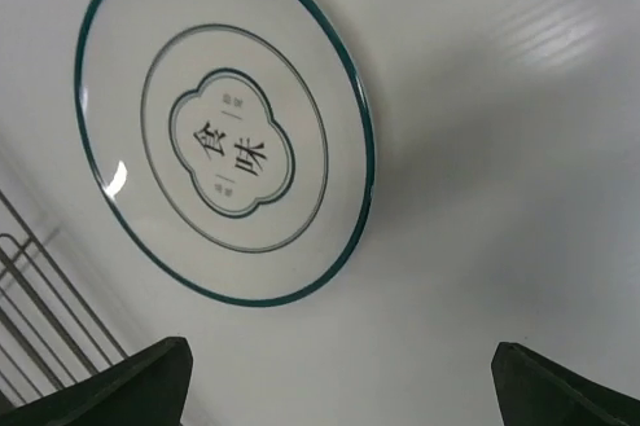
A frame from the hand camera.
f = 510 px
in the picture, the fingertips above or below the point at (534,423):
above
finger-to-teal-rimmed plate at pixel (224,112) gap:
170 millimeters
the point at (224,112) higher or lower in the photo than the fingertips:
higher
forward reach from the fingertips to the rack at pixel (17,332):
181 millimeters
